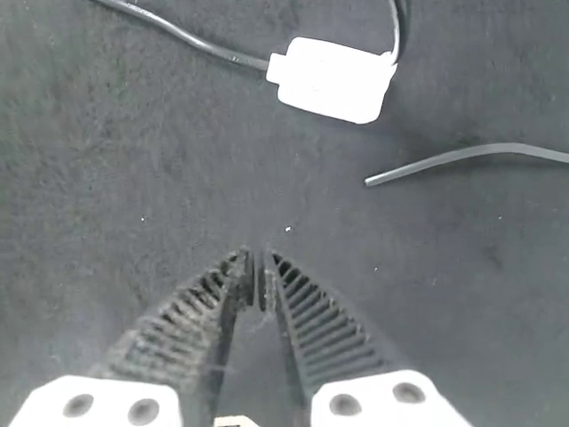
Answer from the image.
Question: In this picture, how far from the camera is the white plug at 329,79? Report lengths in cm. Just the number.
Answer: 19.8

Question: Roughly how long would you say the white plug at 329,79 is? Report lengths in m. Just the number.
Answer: 0.059

